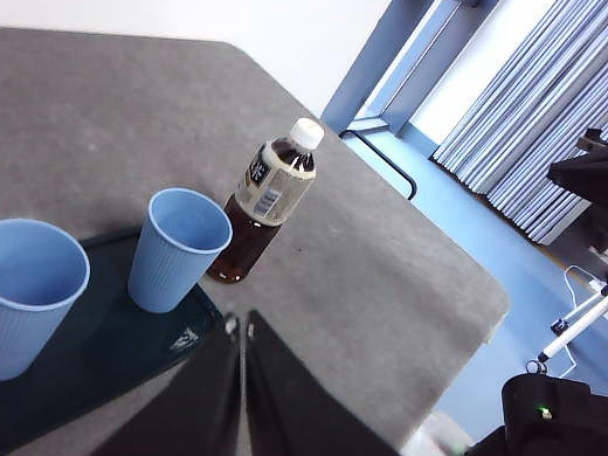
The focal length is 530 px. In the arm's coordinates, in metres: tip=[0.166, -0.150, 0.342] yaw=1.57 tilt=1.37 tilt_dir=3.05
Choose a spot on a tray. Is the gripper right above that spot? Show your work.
Tray: pixel (35, 409)
Spot straight below the gripper: below the picture
Error right in the picture ≈ -0.043 m
Error up in the picture ≈ 0.172 m
Picture right, in the arm's axes = (cos(yaw), sin(yaw)) = (cos(1.57), sin(1.57)) = (0.001, 1.000)
Picture up, in the arm's axes = (-sin(yaw), cos(yaw)) = (-1.000, 0.001)
Move = error right * picture right + error up * picture up = -0.043 * (0.001, 1.000) + 0.172 * (-1.000, 0.001) = (-0.172, -0.043) m
Goal = tip + move = (0.166, -0.150) + (-0.172, -0.043) = (-0.006, -0.193) m
Distance to move = sqrt((-0.172)^2 + (-0.043)^2) = 0.177 m
Lined up (within 0.02 m)? 0.177 >= 0.02, so no
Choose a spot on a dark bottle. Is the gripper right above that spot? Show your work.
Dark bottle: pixel (267, 200)
Spot straight below the gripper: below the picture
Error right in the picture ≈ 0.103 m
Error up in the picture ≈ 0.365 m
Picture right, in the arm's axes = (cos(yaw), sin(yaw)) = (cos(1.57), sin(1.57)) = (0.001, 1.000)
Picture up, in the arm's axes = (-sin(yaw), cos(yaw)) = (-1.000, 0.001)
Move = error right * picture right + error up * picture up = 0.103 * (0.001, 1.000) + 0.365 * (-1.000, 0.001) = (-0.365, 0.103) m
Goal = tip + move = (0.166, -0.150) + (-0.365, 0.103) = (-0.199, -0.047) m
Distance to move = sqrt((-0.365)^2 + 0.103^2) = 0.379 m
Lined up (within 0.02 m)? 0.379 >= 0.02, so no
